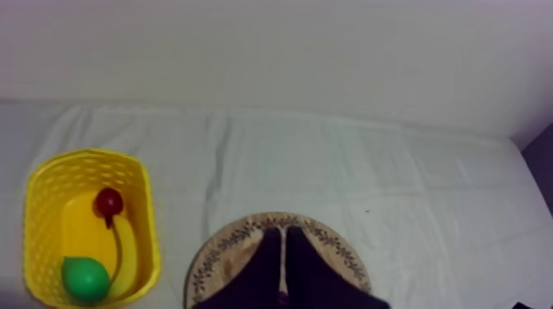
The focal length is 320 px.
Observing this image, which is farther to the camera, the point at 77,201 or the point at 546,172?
the point at 546,172

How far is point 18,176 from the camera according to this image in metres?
0.46

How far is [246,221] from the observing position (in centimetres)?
57.1

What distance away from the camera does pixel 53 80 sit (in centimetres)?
54.4

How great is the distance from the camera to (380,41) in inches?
24.54

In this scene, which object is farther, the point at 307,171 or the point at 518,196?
the point at 518,196

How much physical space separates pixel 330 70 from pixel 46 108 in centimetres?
64.2

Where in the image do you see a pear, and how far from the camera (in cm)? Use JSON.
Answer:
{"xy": [86, 279], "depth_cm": 37.6}

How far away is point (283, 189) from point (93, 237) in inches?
14.76

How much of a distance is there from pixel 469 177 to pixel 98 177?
0.93 m

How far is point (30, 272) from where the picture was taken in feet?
0.99

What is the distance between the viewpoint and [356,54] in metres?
0.65

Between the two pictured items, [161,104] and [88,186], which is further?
[161,104]

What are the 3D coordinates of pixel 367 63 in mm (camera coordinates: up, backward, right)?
(211, -672, 205)

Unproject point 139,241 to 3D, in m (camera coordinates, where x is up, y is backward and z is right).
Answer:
(-0.129, -0.449, -0.211)

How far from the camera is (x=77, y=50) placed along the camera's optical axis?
1.675ft

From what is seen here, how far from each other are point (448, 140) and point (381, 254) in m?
0.49

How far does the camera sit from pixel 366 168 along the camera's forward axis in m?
0.73

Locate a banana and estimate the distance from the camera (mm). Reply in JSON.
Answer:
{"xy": [124, 247], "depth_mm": 449}

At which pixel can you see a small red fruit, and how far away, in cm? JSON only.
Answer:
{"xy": [108, 201], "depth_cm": 46.7}
